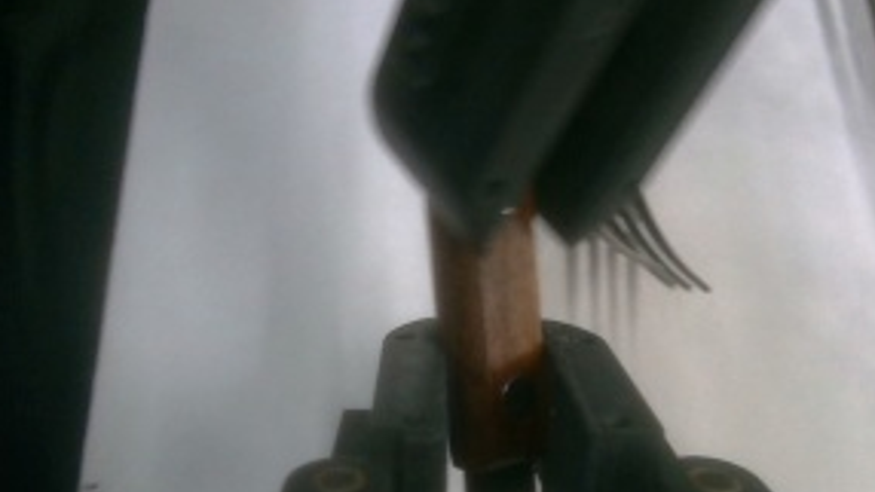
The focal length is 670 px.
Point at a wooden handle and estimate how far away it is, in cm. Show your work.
Pixel: (487, 285)
Edge pixels: (441, 338), (538, 332)
Apparent span = √((538 − 441)² + (338 − 332)²) = 97 px
True span ≈ 1.2 cm
Depth = focal length × true span / apparent span = 670 × 1.2 / 97 = 8.3 cm
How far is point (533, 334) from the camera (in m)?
0.083
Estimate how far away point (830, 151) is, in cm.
21.4
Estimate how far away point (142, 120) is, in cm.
13.2
